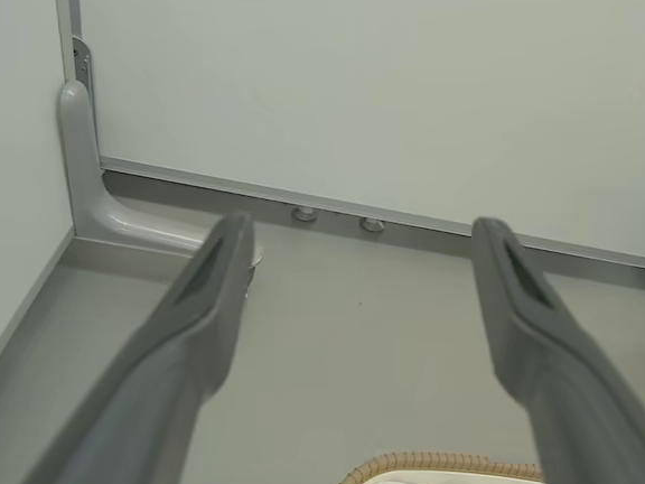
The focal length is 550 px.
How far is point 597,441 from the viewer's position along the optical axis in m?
0.07

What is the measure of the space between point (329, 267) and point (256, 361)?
0.613 ft

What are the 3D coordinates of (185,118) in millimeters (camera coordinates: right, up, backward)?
(-168, 154, -672)

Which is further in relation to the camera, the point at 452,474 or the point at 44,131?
the point at 44,131

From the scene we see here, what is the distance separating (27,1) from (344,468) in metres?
0.51

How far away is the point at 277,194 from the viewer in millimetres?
746

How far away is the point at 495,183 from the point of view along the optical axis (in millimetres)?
716

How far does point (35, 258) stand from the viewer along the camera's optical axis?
1.775ft

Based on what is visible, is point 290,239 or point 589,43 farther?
point 290,239

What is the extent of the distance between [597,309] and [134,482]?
0.86 metres

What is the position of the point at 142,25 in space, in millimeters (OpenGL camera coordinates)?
(-198, 241, -594)

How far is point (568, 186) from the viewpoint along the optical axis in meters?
0.71

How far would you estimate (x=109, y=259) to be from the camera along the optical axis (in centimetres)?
70.2

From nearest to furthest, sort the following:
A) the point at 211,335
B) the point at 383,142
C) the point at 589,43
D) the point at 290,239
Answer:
the point at 211,335 < the point at 589,43 < the point at 383,142 < the point at 290,239

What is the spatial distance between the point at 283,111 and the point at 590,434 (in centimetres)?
62.5

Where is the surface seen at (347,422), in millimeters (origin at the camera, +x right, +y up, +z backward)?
(29, -194, -599)

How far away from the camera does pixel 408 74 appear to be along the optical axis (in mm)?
619

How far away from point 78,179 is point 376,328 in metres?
0.39

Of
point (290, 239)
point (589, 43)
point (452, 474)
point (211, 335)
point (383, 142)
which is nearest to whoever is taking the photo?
point (211, 335)

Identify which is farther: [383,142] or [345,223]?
[345,223]

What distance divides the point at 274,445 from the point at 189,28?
45.5 centimetres

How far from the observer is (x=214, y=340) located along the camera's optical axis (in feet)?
0.29

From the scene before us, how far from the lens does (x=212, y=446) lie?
55.4 centimetres
